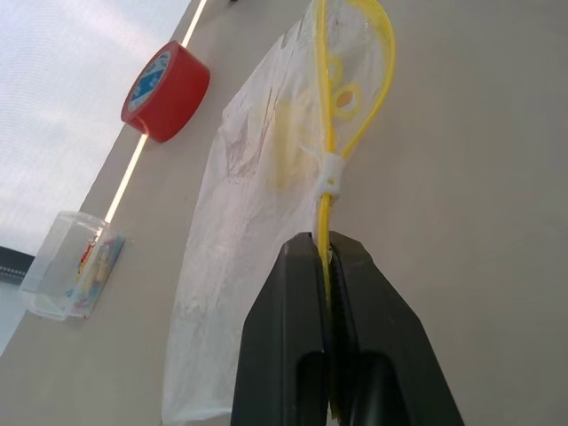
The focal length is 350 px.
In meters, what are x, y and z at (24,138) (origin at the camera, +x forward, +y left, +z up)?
(0.609, 0.455, 0.135)

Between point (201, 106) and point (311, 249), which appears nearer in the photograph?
point (311, 249)

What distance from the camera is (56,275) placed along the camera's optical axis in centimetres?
35.5

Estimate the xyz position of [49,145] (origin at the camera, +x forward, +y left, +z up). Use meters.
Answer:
(0.633, 0.426, 0.127)

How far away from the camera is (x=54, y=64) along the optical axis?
620 mm

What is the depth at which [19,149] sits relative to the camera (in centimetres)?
60.8

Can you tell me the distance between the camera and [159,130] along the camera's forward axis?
0.385m

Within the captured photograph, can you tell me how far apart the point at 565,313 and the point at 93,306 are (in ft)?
1.156

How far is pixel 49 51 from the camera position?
24.11 inches

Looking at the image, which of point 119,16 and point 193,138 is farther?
point 119,16

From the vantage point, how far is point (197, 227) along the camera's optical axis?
24.6 cm

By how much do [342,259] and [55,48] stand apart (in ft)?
2.466

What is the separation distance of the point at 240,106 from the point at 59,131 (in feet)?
1.773

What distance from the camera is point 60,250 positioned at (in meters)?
0.364

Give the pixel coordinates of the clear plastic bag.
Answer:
[240,203]

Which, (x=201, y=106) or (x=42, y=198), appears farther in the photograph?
(x=42, y=198)

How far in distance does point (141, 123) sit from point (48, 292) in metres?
0.196

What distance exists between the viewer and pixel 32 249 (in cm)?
64.6
